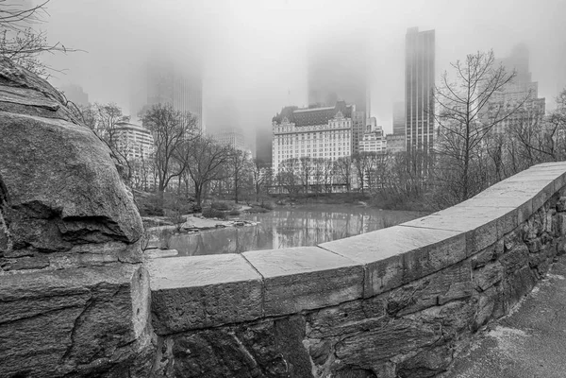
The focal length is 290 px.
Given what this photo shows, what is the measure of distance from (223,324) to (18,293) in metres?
0.76

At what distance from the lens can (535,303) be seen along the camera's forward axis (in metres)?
2.56

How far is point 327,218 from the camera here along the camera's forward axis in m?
26.8

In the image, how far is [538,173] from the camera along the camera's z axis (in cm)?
394

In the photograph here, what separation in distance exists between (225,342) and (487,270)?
2060 mm

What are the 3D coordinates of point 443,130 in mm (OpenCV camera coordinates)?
(4231, -1526, 7559)

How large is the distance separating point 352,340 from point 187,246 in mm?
13824

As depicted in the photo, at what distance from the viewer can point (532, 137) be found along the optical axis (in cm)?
1009

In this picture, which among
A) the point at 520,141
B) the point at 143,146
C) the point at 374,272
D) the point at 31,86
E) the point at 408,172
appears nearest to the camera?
the point at 31,86

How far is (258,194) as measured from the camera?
179ft

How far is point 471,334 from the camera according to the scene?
211cm

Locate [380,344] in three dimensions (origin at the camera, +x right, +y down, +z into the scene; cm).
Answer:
(57, 90, 167)

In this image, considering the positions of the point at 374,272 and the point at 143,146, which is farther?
the point at 143,146

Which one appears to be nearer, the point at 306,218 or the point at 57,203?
the point at 57,203

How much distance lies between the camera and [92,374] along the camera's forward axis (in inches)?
40.9

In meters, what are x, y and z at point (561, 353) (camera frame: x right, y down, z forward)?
(1.85, 1.09, 1.91)

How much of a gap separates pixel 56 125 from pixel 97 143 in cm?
15

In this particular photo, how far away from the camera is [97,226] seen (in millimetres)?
1087

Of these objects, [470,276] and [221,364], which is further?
[470,276]

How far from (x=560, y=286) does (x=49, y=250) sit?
13.4ft

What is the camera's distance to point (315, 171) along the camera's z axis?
62812mm

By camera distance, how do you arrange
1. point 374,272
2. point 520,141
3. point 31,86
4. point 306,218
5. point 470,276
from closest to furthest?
point 31,86 → point 374,272 → point 470,276 → point 520,141 → point 306,218

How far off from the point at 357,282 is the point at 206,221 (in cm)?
2222
